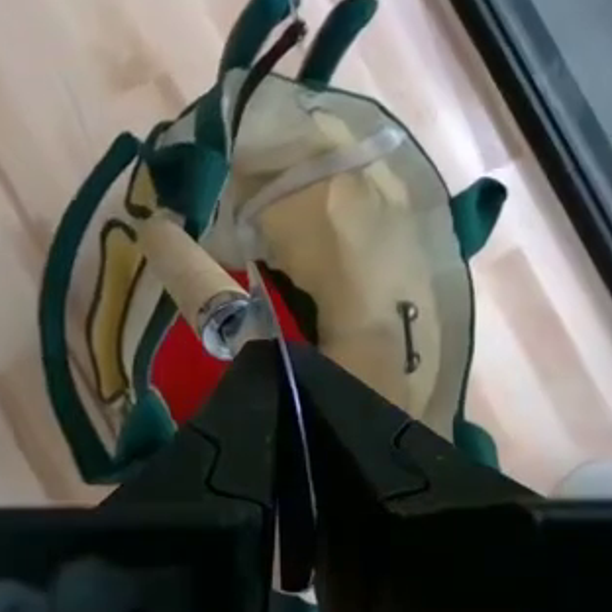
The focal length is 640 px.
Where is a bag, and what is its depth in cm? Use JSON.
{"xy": [287, 171], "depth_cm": 32.4}
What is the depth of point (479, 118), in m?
0.46
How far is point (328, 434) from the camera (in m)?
0.08
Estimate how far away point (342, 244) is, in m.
0.31
